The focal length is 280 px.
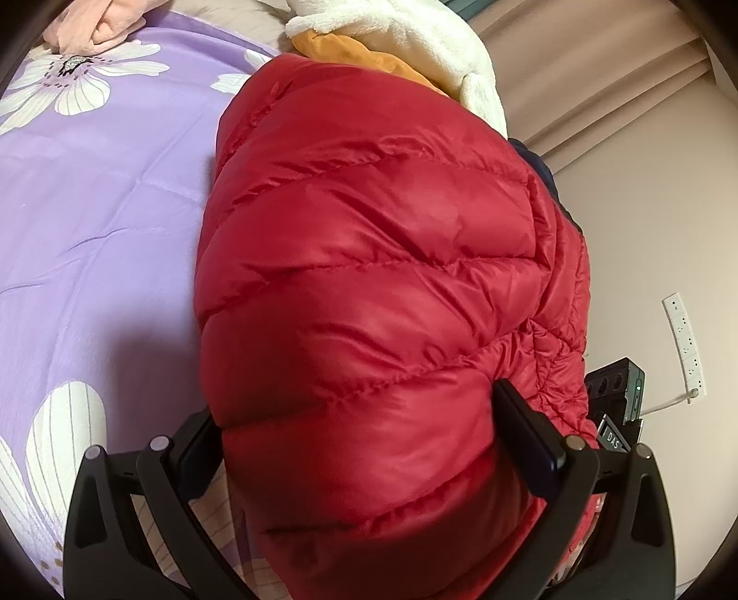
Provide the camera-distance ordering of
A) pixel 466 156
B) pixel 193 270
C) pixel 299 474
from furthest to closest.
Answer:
pixel 193 270 > pixel 466 156 > pixel 299 474

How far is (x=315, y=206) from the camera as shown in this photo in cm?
6.8

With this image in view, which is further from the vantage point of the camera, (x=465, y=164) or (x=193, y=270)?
(x=193, y=270)

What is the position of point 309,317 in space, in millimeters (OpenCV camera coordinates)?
(-14, 4, 63)

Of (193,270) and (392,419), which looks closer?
(392,419)

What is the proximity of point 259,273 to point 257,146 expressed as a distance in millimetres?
48

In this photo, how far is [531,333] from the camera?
0.109 metres

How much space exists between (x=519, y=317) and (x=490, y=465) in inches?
2.19

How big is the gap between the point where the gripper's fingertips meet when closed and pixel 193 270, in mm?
123

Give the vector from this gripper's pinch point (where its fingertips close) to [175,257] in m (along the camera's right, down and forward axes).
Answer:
(-0.120, -0.062, 0.014)

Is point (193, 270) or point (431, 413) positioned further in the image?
point (193, 270)

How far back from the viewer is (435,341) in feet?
0.239

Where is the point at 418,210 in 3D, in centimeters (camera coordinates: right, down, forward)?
(1.3, -2.4, 7.1)

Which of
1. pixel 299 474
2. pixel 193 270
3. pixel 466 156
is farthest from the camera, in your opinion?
pixel 193 270

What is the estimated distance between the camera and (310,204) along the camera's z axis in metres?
0.068

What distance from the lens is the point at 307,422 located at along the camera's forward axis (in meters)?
0.062

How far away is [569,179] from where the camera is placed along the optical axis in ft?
3.697

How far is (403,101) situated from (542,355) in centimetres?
11.9

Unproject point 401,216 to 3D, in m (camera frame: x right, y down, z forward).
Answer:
(0.008, -0.022, 0.070)

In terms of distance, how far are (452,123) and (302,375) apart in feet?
0.304

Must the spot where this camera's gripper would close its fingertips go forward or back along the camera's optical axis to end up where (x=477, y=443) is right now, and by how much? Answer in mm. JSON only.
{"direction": "back", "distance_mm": 50}

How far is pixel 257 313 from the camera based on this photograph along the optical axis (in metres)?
0.066

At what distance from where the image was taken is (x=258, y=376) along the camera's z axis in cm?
6.5

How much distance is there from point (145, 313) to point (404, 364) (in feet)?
0.472

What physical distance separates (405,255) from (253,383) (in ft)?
0.169

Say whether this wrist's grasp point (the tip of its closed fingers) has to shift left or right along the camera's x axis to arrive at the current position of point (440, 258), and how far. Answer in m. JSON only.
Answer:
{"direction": "right", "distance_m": 0.020}

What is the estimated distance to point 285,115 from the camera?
8.0 cm
